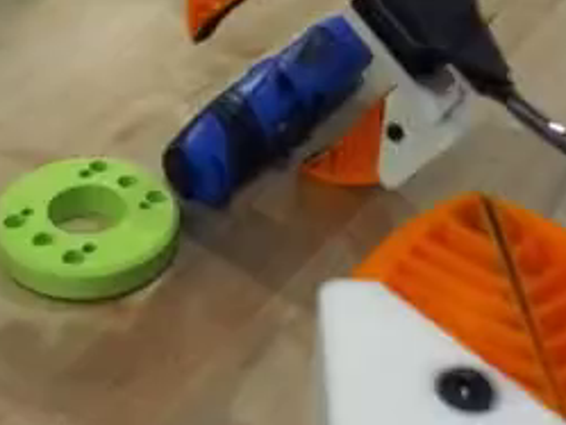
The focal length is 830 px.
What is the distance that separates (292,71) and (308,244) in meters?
0.111

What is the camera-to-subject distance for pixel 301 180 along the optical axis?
1.560ft

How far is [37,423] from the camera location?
0.333 meters

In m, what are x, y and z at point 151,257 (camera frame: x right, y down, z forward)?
(-0.062, 0.021, 0.388)

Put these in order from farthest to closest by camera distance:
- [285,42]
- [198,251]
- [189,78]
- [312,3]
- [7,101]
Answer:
[312,3] > [285,42] > [189,78] > [7,101] > [198,251]

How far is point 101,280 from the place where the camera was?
1.237 ft

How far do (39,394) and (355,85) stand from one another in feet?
0.965

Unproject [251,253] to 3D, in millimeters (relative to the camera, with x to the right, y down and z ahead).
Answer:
(-16, 21, 424)

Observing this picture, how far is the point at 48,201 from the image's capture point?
406mm

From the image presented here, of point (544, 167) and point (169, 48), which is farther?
point (169, 48)

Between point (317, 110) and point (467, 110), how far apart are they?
0.374 ft

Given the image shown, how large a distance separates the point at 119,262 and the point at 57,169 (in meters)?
0.077

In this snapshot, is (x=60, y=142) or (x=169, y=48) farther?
(x=169, y=48)

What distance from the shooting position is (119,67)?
1.809 ft

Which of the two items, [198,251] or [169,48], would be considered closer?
[198,251]

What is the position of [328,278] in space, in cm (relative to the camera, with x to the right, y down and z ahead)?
(2.3, 3.3, 41.6)

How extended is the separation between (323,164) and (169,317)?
13.8cm

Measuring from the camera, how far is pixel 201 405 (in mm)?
348

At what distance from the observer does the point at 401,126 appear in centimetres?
42.2

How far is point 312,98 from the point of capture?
19.20 inches

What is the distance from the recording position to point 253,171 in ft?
1.528

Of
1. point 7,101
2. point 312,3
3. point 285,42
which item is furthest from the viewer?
point 312,3

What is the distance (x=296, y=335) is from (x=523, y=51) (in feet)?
1.167
